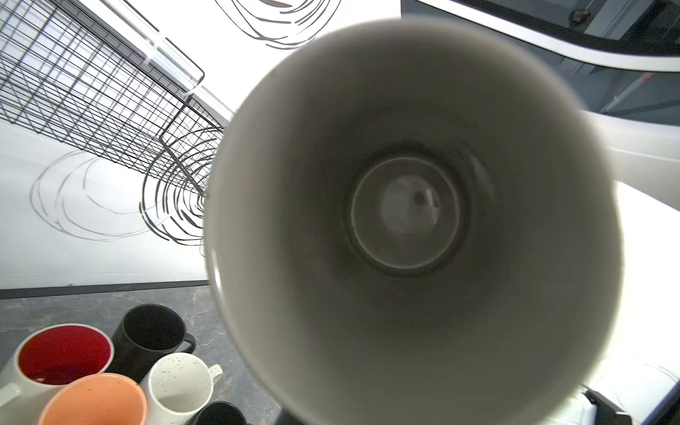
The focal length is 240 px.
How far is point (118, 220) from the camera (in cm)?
45.7
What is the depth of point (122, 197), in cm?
44.1
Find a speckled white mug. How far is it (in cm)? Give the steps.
Location: (178, 383)
Edges: (144, 377), (205, 405)
Size in the image = √((205 − 144)² + (405 − 377)²) = 67 px
True size ≈ 9.4 cm
Distance = focal length × true size ÷ size in the image = 240 × 9.4 ÷ 67 = 33.7 cm
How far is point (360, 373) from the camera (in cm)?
6.6
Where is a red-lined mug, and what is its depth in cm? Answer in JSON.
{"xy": [67, 351], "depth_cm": 30.7}
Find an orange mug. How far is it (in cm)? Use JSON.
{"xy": [105, 397], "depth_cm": 28.4}
